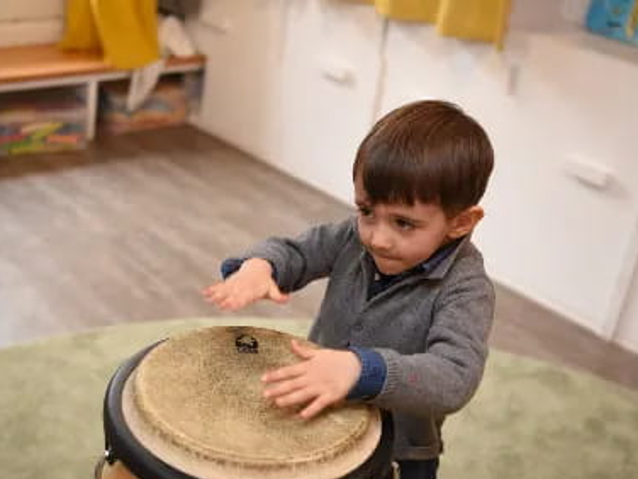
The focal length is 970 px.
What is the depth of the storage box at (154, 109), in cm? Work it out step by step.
Opposite edges: (98, 109), (190, 100)
Actual span ≈ 35.3 cm
Apparent span = √((190 - 98)² + (109 - 100)²) = 92 px
Distance from the camera = focal length × actual span / apparent span = 970 × 35.3 / 92 = 372.2 cm
